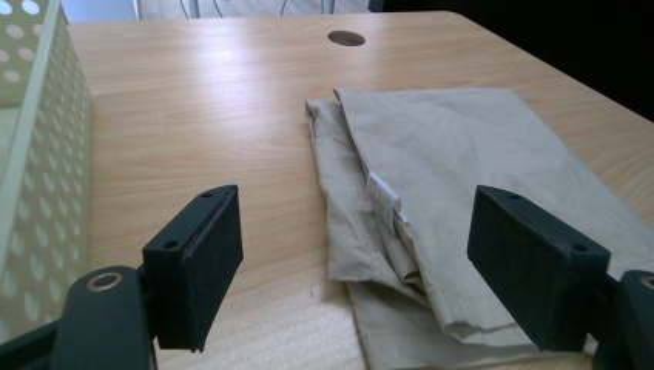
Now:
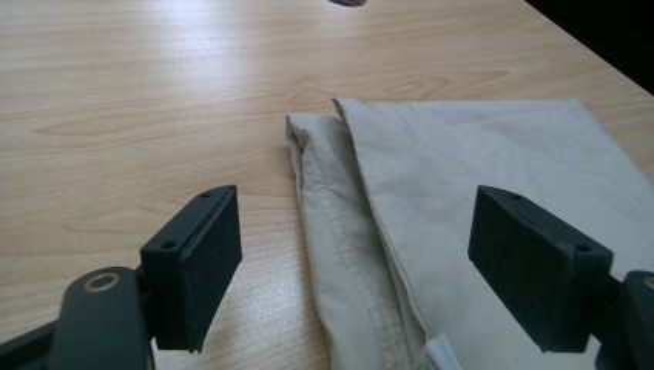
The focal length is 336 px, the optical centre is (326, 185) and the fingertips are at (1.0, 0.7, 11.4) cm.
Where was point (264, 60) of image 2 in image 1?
[290, 79]
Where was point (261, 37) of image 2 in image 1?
[286, 67]
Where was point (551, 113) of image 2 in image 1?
[485, 94]
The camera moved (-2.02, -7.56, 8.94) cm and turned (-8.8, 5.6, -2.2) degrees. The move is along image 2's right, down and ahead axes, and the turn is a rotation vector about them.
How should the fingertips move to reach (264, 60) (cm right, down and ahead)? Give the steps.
In image 1: (290, 79)
Lens distortion: small
Corrected for the turn = (290, 79) rotated by (8.8, -5.6, 2.2) degrees = (258, 15)
Disparity in y = 15 - 60 = -45 px
Pixels from centre = 15 - 185 = -170 px
Depth = (focal length * move down - pixels from centre * move ahead) / disparity = (336 * (-7.56) - (-170) * 8.94) / (-45) = (-2540.16 - (-1519.8)) / (-45) = -1020.36 / (-45) = 22.7 cm
Right of the camera = (x - centre x) * depth / focal length = (264 - 326) * 22.7 / 336 = -4.2 cm
Down from the camera = (y - centre y) * depth / focal length = (60 - 185) * 22.7 / 336 = -8.4 cm
Offset = (right, down, depth) - fingertips = (-4.2, -8.4, 22.7) - (1.0, 0.7, 11.4) = (-5.2, -9.1, 11.3) cm
If I closed now, would that point be between the fingertips? no
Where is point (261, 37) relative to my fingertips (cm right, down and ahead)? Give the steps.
In image 1: (286, 67)
Lens distortion: small
Corrected for the turn = (286, 67) rotated by (8.8, -5.6, 2.2) degrees = (254, 0)
Disparity in y = 0 - 37 = -37 px
Pixels from centre = 0 - 185 = -185 px
Depth = (focal length * move down - pixels from centre * move ahead) / disparity = (336 * (-7.56) - (-185) * 8.94) / (-37) = (-2540.16 - (-1653.9)) / (-37) = -886.26 / (-37) = 24.0 cm
Right of the camera = (x - centre x) * depth / focal length = (261 - 326) * 24.0 / 336 = -4.6 cm
Down from the camera = (y - centre y) * depth / focal length = (37 - 185) * 24.0 / 336 = -10.6 cm
Offset = (right, down, depth) - fingertips = (-4.6, -10.6, 24.0) - (1.0, 0.7, 11.4) = (-5.6, -11.3, 12.6) cm
If I closed now, would that point be between the fingertips? no
